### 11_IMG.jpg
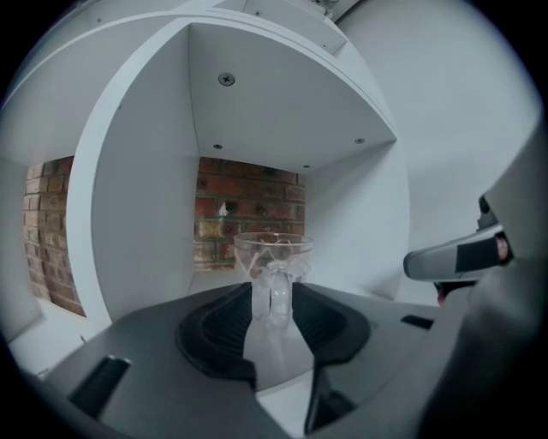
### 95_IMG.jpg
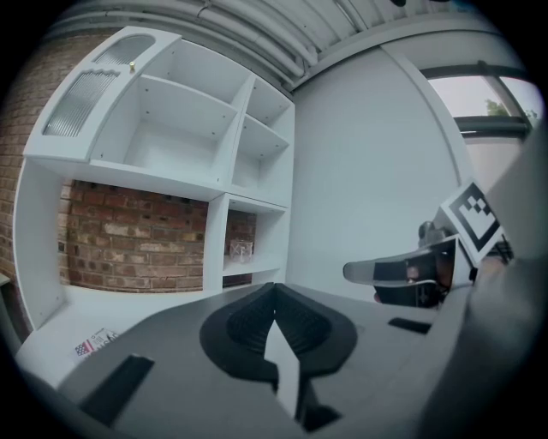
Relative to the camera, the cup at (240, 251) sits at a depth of 19 in.
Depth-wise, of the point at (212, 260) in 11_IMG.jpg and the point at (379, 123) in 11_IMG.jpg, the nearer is the point at (379, 123) in 11_IMG.jpg.
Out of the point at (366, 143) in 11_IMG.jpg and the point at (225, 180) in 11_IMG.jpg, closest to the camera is the point at (366, 143) in 11_IMG.jpg.
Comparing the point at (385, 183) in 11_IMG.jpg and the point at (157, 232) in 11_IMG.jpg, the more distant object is the point at (385, 183) in 11_IMG.jpg.
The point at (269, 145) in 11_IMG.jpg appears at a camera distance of 8 in.
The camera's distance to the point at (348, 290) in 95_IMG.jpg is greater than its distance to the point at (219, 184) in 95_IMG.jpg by 10 in.
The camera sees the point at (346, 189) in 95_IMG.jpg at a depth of 29 in.
